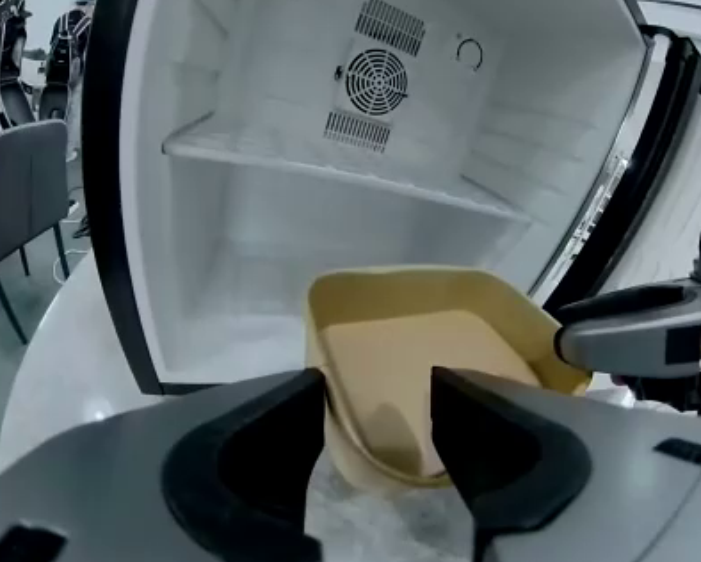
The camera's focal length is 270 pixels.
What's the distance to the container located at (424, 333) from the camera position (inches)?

roughly 6.0 in

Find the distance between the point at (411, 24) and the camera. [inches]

roughly 9.1 in

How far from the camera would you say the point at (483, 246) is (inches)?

roughly 13.3 in

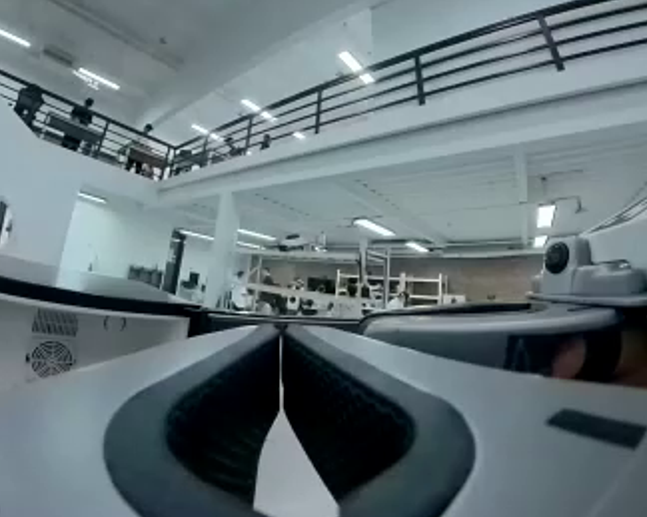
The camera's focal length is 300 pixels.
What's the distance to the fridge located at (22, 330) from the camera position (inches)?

roughly 17.0 in

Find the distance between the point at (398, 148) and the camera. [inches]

roughly 102.7 in

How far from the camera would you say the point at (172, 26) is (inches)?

roughly 152.6 in

